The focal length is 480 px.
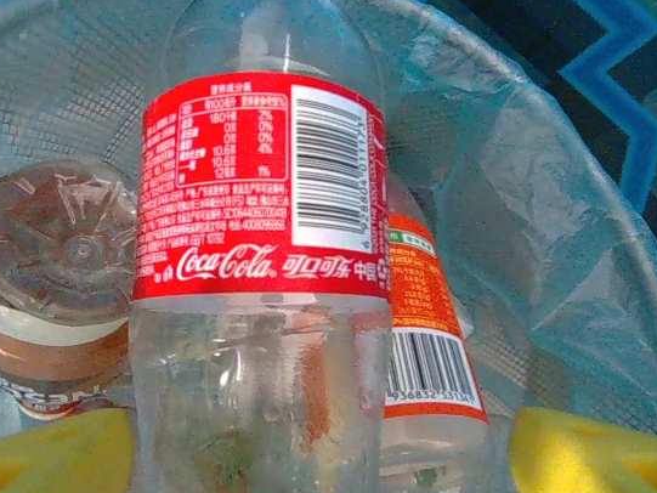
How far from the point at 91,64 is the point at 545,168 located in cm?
16.5

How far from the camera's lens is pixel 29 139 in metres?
0.13

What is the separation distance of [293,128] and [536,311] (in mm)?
149

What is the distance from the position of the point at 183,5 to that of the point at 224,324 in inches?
4.23

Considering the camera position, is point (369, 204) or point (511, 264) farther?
point (511, 264)

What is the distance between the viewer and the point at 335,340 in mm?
94

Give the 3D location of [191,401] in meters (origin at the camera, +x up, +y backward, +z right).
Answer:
(-0.029, -0.088, -0.026)

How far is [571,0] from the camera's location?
25.2 cm

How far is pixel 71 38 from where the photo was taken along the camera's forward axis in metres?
0.13

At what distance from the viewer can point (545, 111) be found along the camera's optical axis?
18.9 cm

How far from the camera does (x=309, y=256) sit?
0.300 feet

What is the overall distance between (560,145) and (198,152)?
0.15 meters

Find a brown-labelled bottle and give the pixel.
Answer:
(44, 323)

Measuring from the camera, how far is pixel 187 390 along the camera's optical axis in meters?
0.09

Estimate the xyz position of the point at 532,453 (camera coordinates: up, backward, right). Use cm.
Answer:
(-3.7, -8.4, 3.6)

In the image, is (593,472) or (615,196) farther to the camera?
(615,196)

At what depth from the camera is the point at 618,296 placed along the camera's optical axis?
0.18 meters

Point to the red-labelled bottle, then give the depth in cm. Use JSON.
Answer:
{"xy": [264, 191], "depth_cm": 9.1}
